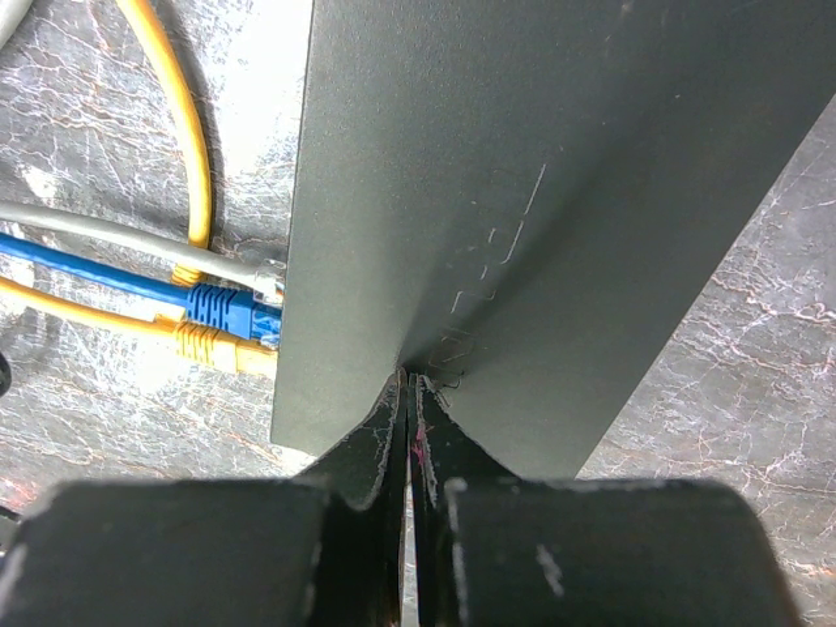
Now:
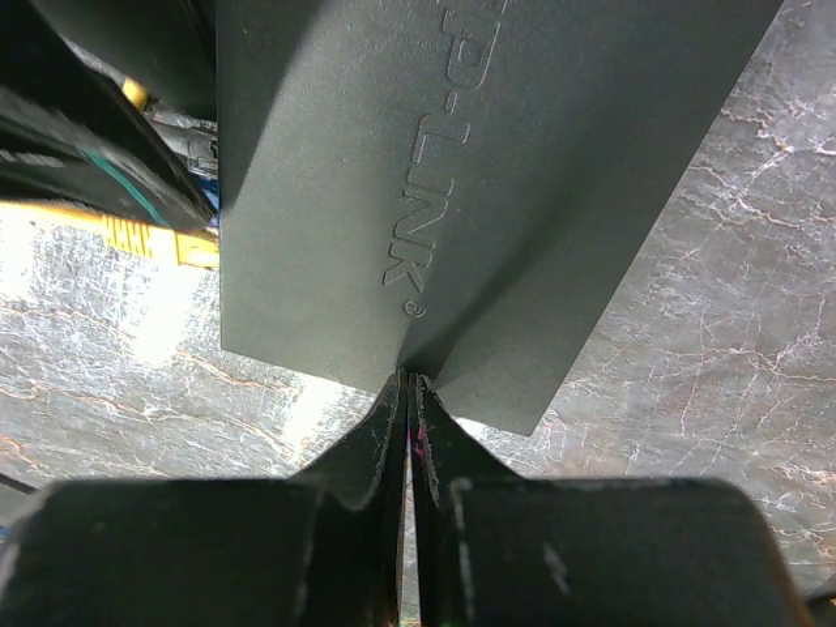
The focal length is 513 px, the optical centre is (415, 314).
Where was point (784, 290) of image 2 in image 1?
[771, 417]
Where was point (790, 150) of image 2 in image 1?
[774, 314]
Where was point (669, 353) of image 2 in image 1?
[671, 461]
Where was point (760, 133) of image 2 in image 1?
[749, 300]
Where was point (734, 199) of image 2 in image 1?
[728, 346]
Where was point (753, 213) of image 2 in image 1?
[744, 357]
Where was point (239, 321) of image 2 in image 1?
[299, 429]
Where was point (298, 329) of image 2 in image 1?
hidden
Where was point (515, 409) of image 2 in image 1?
hidden
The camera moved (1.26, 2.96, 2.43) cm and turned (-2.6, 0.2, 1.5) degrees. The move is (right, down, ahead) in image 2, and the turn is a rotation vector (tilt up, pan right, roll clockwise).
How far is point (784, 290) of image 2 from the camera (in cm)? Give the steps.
Same point in image 1: (771, 417)
Lens distortion: small
Without the rotation = (771, 417) rotated by (2.6, -0.2, -1.5) degrees = (768, 384)
Disparity in y = 384 - 290 = 94 px
Pixels from centre = 384 - 314 = 70 px
Depth = (focal length × move down - pixels from centre × move ahead) / disparity = (513 × 2.96 - 70 × 2.43) / 94 = (1518.48 - 170.1) / 94 = 1348.38 / 94 = 14.3 cm
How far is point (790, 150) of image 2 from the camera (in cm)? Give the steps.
Same point in image 1: (774, 314)
Lens distortion: small
Without the rotation = (774, 314) rotated by (2.6, -0.2, -1.5) degrees = (771, 281)
Disparity in y = 281 - 150 = 131 px
Pixels from centre = 281 - 314 = -33 px
Depth = (focal length × move down - pixels from centre × move ahead) / disparity = (513 × 2.96 - (-33) × 2.43) / 131 = (1518.48 - (-80.19)) / 131 = 1598.67 / 131 = 12.2 cm
